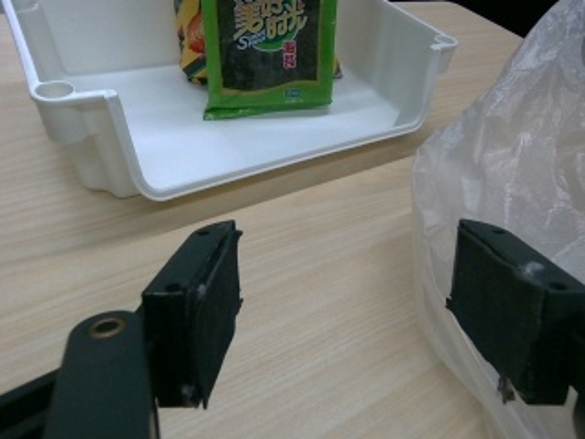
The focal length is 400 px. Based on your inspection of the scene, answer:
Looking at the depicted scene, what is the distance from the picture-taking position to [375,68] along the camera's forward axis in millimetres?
386

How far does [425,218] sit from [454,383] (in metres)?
0.086

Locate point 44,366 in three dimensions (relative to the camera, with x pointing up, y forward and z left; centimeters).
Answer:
(-6.6, 18.2, 11.0)

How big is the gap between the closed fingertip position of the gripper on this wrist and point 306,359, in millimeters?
105

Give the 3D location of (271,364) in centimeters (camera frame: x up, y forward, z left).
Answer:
(-7.1, 19.4, 1.0)

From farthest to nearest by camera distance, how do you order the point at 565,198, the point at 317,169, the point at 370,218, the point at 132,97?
the point at 132,97 > the point at 317,169 > the point at 370,218 > the point at 565,198

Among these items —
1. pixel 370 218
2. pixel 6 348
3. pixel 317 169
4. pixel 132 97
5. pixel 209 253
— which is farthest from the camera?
pixel 132 97

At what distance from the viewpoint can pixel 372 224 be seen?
0.270 meters

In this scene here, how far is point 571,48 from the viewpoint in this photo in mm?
153

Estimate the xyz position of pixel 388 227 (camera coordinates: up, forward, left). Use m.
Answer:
(-0.006, 0.269, -0.066)

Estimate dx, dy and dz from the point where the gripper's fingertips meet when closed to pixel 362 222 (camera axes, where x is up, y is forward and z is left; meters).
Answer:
(0.006, 0.157, -0.032)

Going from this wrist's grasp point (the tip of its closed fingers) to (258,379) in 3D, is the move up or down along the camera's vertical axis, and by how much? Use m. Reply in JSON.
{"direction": "down", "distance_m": 0.068}

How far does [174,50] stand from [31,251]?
0.236 m

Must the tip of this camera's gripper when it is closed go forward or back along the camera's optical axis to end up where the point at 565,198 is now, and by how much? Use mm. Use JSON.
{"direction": "forward", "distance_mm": 36}

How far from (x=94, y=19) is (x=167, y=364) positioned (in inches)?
13.95

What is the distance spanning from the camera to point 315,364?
0.643 ft

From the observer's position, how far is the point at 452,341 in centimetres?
17.7

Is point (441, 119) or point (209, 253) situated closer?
point (209, 253)

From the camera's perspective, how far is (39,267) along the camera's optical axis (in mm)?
218

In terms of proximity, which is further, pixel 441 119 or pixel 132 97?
pixel 441 119

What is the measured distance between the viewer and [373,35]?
14.86 inches

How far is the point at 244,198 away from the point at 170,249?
0.062 meters

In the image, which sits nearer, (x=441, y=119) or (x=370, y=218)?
(x=370, y=218)

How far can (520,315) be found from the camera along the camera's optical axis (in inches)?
2.88

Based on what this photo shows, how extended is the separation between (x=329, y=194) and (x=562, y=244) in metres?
0.165

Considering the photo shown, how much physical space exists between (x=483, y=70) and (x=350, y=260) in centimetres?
38.5

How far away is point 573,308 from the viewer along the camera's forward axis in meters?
0.066
